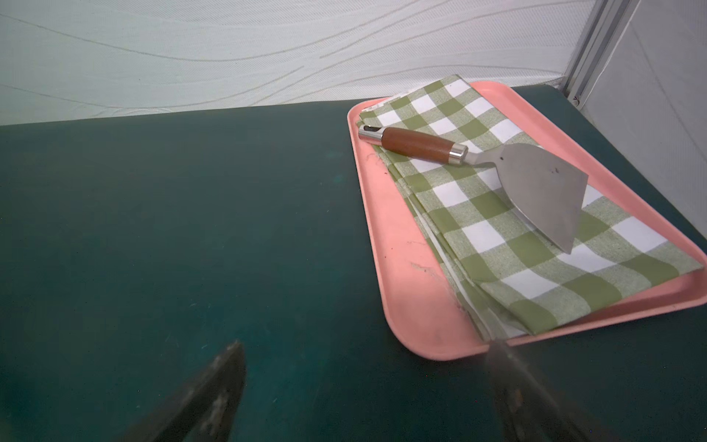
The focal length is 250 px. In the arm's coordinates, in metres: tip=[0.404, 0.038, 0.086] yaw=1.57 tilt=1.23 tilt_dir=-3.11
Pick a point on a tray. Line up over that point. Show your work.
Tray: pixel (428, 319)
Where the gripper would land: (371, 398)
Offset right in the picture ≈ 0.040 m
Offset up in the picture ≈ 0.040 m
Picture right, in the arm's axes = (cos(yaw), sin(yaw)) = (cos(1.57), sin(1.57)) = (0.001, 1.000)
Picture up, in the arm's axes = (-sin(yaw), cos(yaw)) = (-1.000, 0.001)
Move = offset right · picture right + offset up · picture up = 0.040 · (0.001, 1.000) + 0.040 · (-1.000, 0.001) = (-0.040, 0.040) m
New position = tip + move = (0.404, 0.038) + (-0.040, 0.040) = (0.364, 0.078) m
Distance to move = √((-0.040)² + 0.040²) = 0.057 m
Already lined up (within 0.02 m)? 0.057 ≥ 0.02, so no
